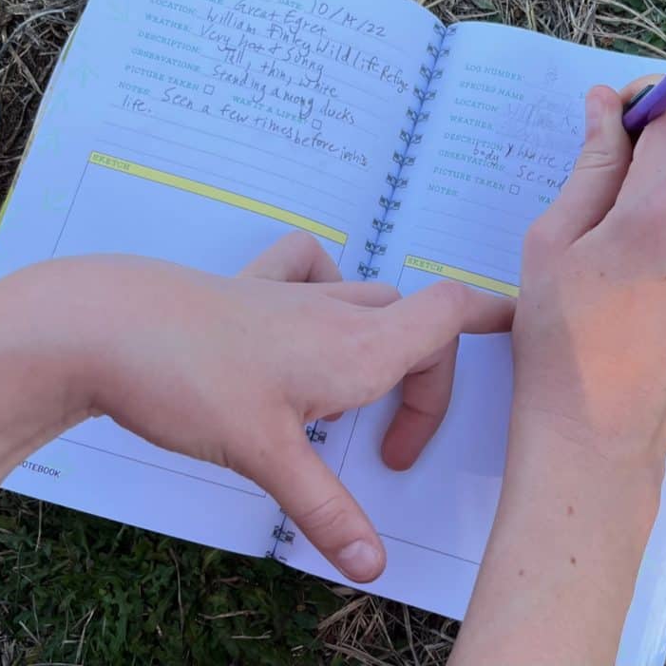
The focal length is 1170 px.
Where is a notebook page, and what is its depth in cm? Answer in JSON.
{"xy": [480, 247], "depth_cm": 45.3}
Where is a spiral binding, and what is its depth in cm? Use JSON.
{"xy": [381, 222], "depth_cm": 46.5}
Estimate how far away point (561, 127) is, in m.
0.465
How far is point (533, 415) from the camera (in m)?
0.390
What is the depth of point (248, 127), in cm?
46.1
